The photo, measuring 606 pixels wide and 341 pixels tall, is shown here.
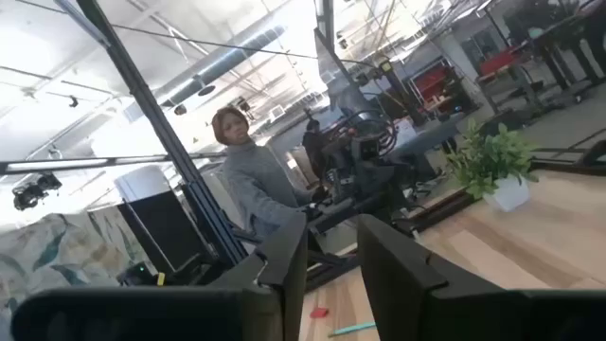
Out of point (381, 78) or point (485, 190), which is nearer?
point (485, 190)

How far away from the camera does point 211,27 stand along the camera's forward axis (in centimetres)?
330.5

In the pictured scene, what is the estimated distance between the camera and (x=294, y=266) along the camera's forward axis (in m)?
0.071

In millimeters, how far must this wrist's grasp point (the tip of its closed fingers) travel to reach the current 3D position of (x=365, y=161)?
519

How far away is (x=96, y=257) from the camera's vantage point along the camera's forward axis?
2332 mm

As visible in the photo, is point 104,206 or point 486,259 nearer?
point 486,259

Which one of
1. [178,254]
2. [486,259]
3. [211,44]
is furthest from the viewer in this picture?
[211,44]

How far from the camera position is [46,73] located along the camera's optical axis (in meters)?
2.785

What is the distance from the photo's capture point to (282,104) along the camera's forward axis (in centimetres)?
429.0

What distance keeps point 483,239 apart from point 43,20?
3222 mm

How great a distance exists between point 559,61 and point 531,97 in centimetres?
48.5

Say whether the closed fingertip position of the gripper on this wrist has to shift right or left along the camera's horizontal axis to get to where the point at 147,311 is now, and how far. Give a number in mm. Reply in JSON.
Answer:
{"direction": "left", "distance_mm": 29}

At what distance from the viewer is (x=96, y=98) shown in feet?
11.198

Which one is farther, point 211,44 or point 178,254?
point 211,44

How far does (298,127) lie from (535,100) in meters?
3.141

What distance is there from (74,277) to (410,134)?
2347 millimetres

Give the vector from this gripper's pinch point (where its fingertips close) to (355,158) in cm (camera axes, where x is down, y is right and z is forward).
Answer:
(-4.6, 9.5, 52.6)

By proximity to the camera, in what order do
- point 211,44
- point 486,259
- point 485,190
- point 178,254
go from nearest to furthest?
point 486,259 → point 485,190 → point 178,254 → point 211,44

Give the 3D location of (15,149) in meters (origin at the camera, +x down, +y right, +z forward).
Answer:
(-0.248, -3.150, 3.333)

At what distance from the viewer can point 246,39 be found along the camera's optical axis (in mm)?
3539

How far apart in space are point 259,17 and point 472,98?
120.53 inches

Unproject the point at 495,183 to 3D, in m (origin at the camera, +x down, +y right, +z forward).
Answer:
(0.021, 0.349, 0.558)

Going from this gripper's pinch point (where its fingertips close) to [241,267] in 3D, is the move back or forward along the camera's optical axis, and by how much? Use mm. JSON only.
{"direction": "back", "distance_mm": 42}

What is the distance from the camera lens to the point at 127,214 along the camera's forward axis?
2905 millimetres

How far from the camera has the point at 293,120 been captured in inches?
169.98

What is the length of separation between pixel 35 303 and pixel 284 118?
436.9 centimetres

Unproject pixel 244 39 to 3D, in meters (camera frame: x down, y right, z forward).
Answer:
(-1.527, -0.686, 3.538)
